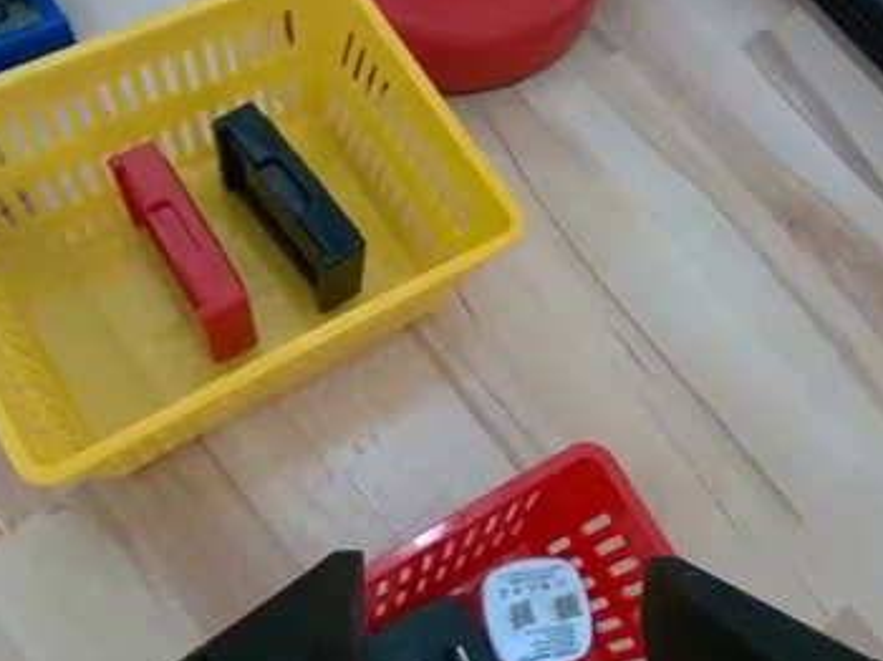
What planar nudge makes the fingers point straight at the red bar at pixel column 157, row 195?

Left 9.4 cm, up 4.1 cm.

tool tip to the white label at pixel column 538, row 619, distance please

About 12.1 cm.

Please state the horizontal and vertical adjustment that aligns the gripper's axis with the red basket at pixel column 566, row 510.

Right 2.8 cm, down 4.3 cm.

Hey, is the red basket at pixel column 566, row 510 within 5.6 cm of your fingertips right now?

Nope.

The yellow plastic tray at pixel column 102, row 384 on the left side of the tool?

Yep.

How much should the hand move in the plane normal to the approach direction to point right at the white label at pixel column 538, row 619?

Right 1.9 cm, down 6.7 cm.

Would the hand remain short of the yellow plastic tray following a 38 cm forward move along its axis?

Nope.

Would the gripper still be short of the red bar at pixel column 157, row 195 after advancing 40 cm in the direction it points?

Nope.

